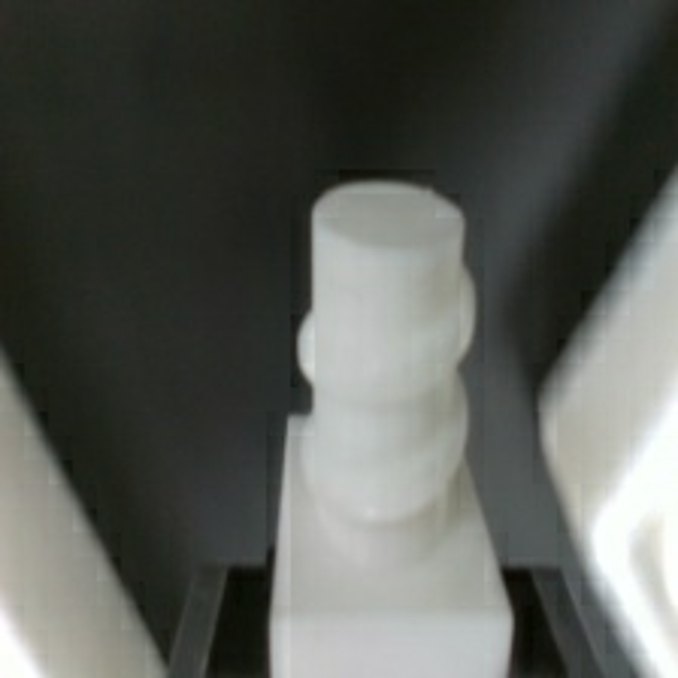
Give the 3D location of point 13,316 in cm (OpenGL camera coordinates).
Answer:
(-9.0, 0.3, -13.1)

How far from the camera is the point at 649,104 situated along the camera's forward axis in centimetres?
11.6

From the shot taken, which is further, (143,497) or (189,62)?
(143,497)

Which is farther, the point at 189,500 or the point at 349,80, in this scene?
the point at 189,500

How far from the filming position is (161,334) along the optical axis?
0.131 m

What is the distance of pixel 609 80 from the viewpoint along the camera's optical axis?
0.115 m

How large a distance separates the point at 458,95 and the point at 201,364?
7.9 centimetres

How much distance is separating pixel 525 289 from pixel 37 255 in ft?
0.425

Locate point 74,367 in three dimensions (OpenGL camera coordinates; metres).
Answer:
(-0.075, -0.005, -0.134)

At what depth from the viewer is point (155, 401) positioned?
0.445 feet

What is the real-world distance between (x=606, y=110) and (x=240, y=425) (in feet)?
0.347

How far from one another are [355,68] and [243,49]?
27 millimetres

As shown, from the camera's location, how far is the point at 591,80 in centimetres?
11.5

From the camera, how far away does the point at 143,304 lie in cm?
13.0

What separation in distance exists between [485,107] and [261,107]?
55 millimetres

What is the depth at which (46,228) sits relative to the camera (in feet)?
0.414

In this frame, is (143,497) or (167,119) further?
(143,497)

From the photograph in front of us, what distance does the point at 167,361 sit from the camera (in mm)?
133

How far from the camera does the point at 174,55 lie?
0.380 feet

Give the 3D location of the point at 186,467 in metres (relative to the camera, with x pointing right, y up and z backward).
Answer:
(-0.046, -0.022, -0.140)
